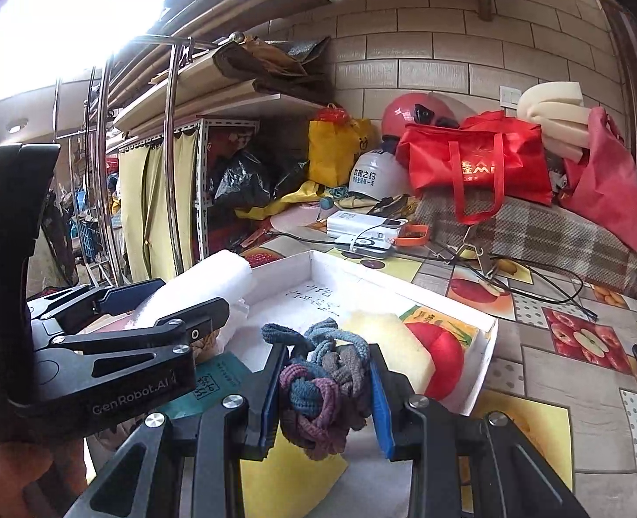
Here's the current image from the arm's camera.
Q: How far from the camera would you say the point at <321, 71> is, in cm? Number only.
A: 97.1
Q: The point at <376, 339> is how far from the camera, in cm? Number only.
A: 15.0
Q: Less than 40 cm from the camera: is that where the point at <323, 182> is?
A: No.
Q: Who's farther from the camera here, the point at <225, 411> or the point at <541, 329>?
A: point at <541, 329>
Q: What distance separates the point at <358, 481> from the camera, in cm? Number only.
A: 11.6
